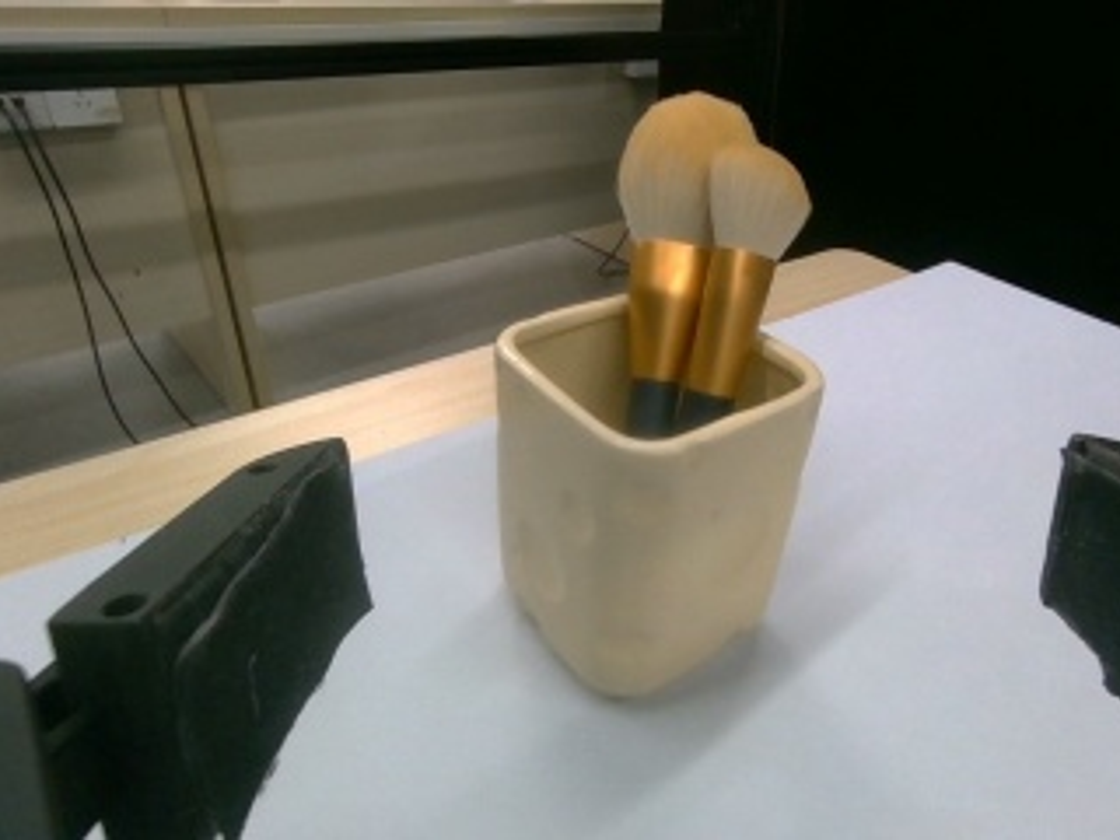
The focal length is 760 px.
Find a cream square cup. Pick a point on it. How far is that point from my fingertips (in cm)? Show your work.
Where the fingertips would meet: at (689, 469), depth ≈ 11.4 cm
Cream square cup: at (645, 523), depth ≈ 20.5 cm
Ahead = object depth - fingertip depth = 20.5 - 11.4 = 9.1 cm
Right of the fingertips ≈ -0.4 cm
Down from the fingertips ≈ 2.0 cm
Straight-line distance = √(ahead² + right² + down²) = √(9.1² + (-0.4)² + 2.0²) = 9.3 cm
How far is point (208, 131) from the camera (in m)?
1.20
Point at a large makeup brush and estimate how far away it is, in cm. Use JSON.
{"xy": [691, 124], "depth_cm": 24.1}
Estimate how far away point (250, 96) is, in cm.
122.2
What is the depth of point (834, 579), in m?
0.31
